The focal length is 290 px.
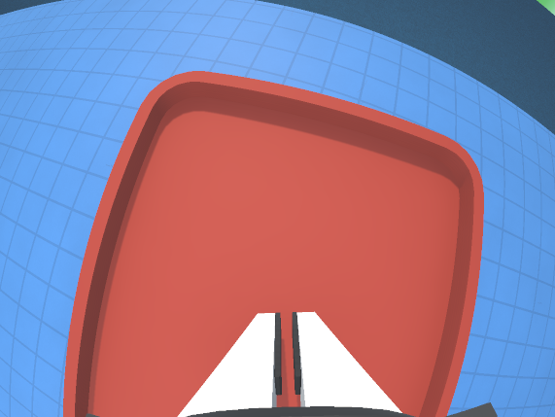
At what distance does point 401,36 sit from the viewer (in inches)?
55.67

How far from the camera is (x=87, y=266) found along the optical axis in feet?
0.333

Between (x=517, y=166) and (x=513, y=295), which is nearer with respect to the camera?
(x=513, y=295)

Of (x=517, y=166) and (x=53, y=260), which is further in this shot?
(x=517, y=166)

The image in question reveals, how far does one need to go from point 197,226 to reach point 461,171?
0.133 metres

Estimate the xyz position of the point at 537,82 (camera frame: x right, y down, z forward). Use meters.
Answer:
(2.082, -1.078, 1.484)

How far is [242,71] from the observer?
0.483 feet

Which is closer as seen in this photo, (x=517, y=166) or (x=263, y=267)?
(x=263, y=267)

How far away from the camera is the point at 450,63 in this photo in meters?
1.391

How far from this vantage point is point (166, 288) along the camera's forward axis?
0.373 feet

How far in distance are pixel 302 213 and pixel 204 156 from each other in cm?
5.2

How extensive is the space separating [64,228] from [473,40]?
2.418 metres

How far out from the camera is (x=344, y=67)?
5.98 inches

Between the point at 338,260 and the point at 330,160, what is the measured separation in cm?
4.6

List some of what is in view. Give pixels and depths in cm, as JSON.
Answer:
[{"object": "tray", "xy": [268, 236], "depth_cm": 12.2}]

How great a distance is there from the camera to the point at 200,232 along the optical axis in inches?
4.75

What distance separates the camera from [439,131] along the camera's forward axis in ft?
0.475

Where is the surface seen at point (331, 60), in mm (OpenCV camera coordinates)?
(32, -88, 153)
